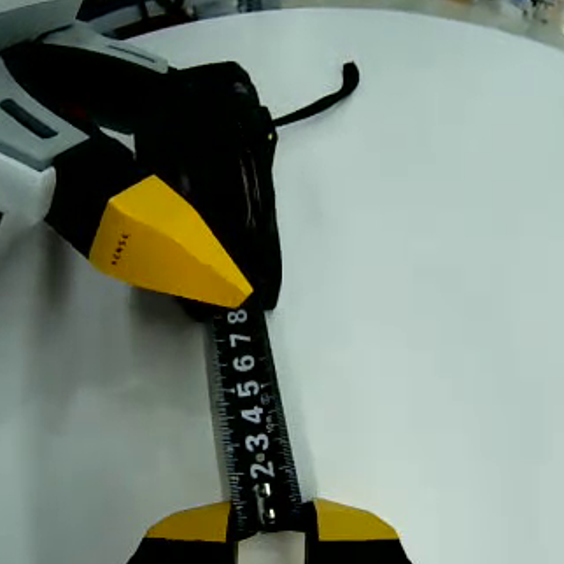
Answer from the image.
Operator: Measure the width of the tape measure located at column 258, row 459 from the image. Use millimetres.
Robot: It measures about 22 millimetres.
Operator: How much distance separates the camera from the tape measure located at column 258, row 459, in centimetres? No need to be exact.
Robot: About 11 centimetres from the camera.
